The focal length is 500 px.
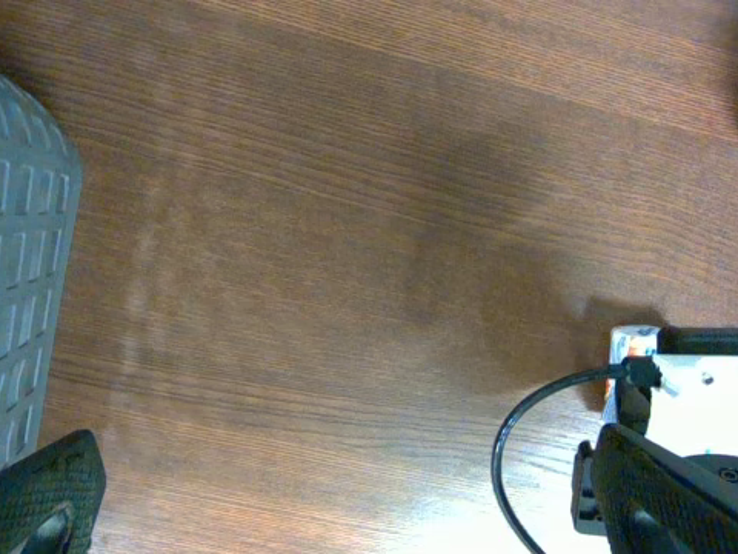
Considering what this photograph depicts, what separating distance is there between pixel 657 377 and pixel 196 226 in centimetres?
28.7

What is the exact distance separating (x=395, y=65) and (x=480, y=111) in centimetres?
6.6

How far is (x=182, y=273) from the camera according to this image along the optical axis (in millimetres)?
339

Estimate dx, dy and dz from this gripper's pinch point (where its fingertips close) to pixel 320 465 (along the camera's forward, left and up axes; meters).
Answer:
(0.270, 0.031, -0.104)

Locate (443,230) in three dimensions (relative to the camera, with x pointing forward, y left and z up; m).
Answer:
(0.353, -0.052, 0.033)

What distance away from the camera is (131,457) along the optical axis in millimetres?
350

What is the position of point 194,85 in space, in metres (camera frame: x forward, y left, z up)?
(0.325, 0.115, 0.127)

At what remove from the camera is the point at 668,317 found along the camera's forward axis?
377mm

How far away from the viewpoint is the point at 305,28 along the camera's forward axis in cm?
32.8

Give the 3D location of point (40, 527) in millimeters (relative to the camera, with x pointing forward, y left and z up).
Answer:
(76, 52, -39)

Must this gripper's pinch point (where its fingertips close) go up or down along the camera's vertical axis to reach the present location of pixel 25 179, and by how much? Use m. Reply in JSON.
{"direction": "up", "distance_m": 0.084}

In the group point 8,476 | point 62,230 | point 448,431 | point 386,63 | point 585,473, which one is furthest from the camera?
point 448,431

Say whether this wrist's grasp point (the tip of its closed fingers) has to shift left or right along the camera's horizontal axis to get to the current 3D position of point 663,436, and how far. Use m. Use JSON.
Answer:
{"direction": "right", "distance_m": 0.153}

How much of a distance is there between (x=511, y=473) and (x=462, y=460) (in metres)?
0.040

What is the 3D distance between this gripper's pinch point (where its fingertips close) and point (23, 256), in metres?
0.248

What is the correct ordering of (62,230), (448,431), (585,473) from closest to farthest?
(585,473)
(62,230)
(448,431)

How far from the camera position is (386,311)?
1.167 ft

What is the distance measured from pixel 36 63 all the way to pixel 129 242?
128 millimetres

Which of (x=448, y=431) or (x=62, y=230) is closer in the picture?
(x=62, y=230)

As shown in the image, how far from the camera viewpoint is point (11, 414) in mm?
276

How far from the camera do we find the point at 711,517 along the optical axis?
67 mm

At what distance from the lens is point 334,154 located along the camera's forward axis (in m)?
0.340

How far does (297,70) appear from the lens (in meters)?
0.331

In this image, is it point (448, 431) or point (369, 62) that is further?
point (448, 431)

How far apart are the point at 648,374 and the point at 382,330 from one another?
167mm

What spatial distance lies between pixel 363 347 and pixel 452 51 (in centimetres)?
21.2

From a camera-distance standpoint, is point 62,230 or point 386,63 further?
point 386,63
